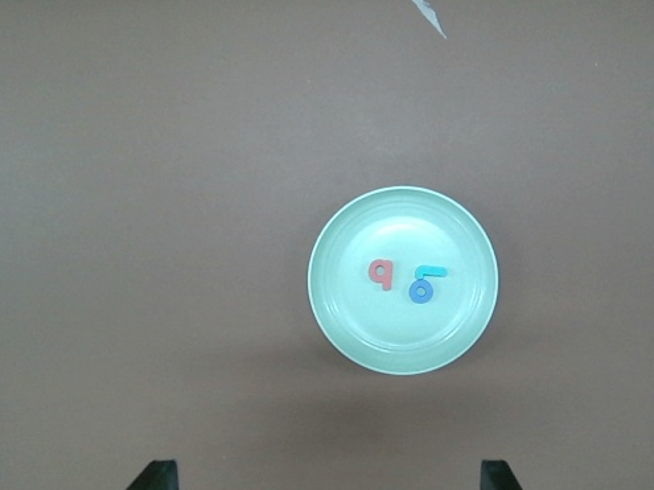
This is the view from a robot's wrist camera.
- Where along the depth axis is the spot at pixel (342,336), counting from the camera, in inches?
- 21 inches
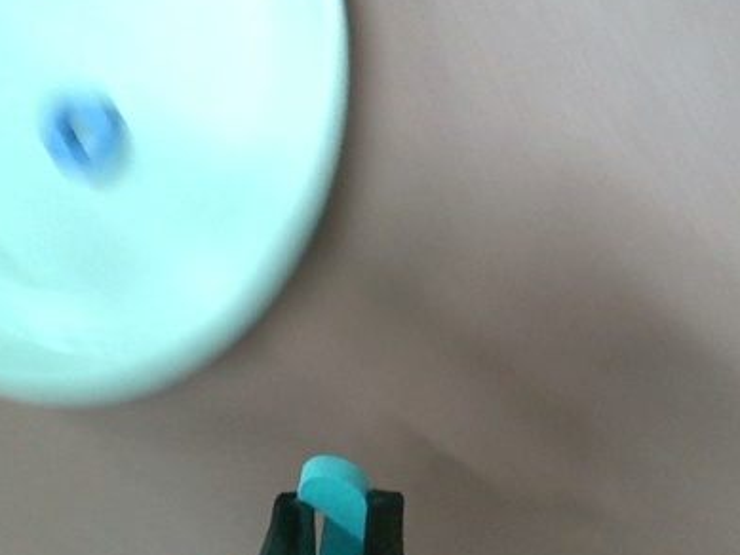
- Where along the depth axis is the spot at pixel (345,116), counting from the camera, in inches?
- 8 inches
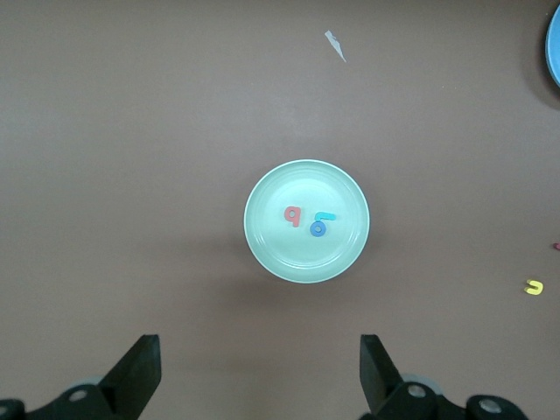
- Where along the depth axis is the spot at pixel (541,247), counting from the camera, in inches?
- 22 inches
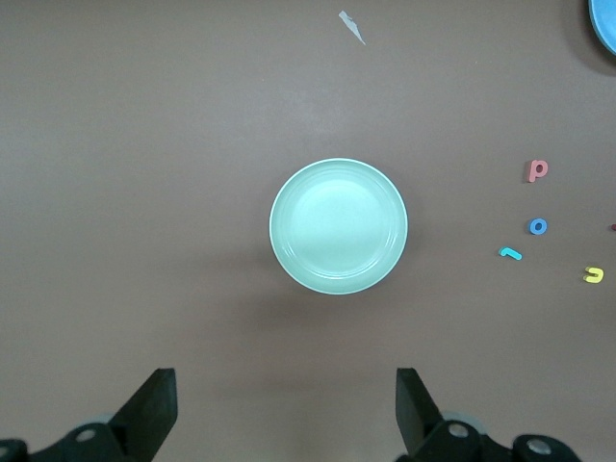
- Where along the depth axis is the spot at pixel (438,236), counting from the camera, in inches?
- 22 inches
